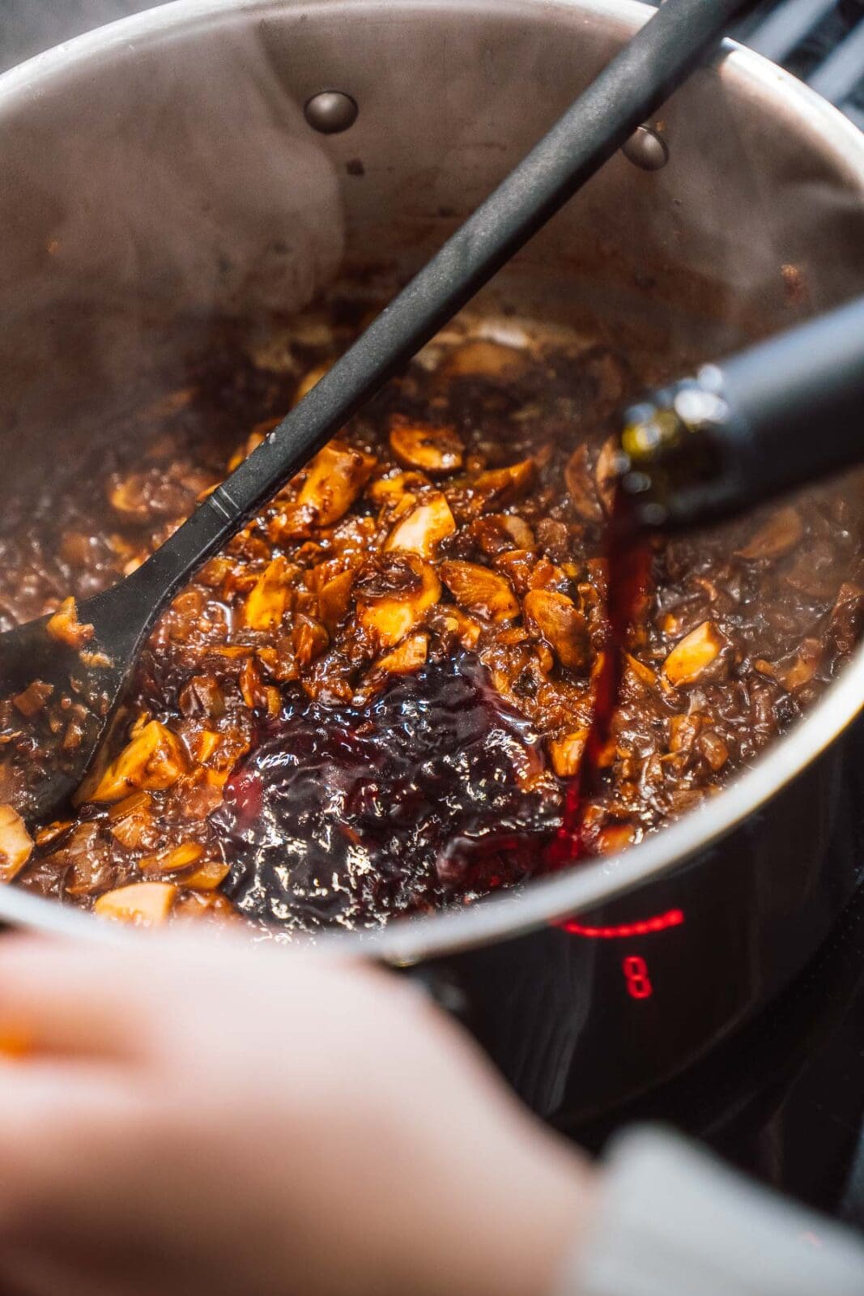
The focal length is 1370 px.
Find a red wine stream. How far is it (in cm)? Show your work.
Pixel: (606, 674)
Edge pixels: (568, 863), (627, 498)
Size in the image = √((627 − 568)² + (863 − 498)²) = 370 px
Real size ≈ 10.5 cm
Depth = focal length × real size ÷ size in the image = 1370 × 10.5 ÷ 370 = 38.9 cm
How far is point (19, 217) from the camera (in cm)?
41.6
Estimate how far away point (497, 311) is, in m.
0.50
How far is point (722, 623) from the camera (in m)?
0.44
